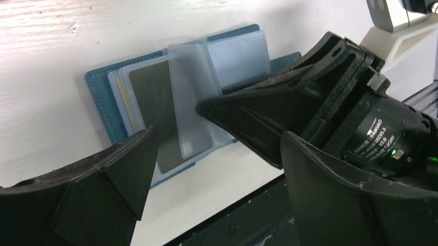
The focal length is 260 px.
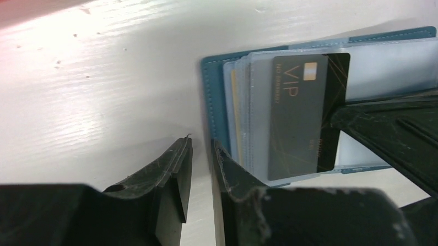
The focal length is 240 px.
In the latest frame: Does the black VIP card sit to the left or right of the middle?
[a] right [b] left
a
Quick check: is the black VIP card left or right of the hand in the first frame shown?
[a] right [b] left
b
